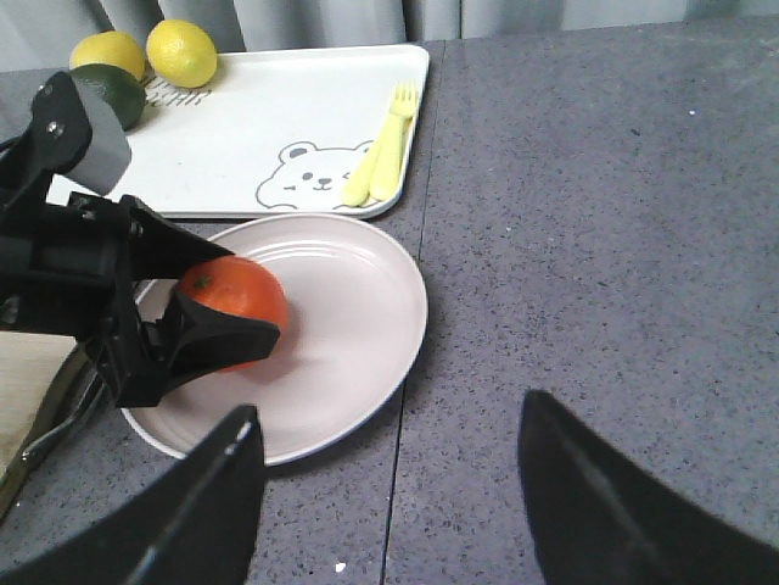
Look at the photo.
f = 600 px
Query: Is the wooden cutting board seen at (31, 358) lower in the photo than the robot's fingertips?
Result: No.
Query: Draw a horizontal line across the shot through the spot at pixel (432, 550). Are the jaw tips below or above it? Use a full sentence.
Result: The jaw tips appear above the spot at pixel (432, 550) in the shot.
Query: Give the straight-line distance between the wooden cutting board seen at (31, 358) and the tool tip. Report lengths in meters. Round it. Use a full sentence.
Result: The straight-line distance between the gripper tips and the wooden cutting board seen at (31, 358) is 0.37 meters.
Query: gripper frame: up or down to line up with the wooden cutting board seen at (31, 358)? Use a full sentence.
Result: In the tool frame, pointing straight at the wooden cutting board seen at (31, 358) requires the gripper to move down.
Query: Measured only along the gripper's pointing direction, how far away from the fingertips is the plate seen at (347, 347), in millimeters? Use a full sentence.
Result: The forward distance from the fingertips along the tool axis to the plate seen at (347, 347) is 245 millimeters.
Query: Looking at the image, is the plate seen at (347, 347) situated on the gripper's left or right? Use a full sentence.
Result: To line up with the plate seen at (347, 347), the gripper must shift left.
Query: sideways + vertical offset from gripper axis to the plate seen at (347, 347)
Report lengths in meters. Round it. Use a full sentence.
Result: The sideways and vertical offset from the gripper's axis to the plate seen at (347, 347) is 0.03 meters to the left and 0.10 meters down.
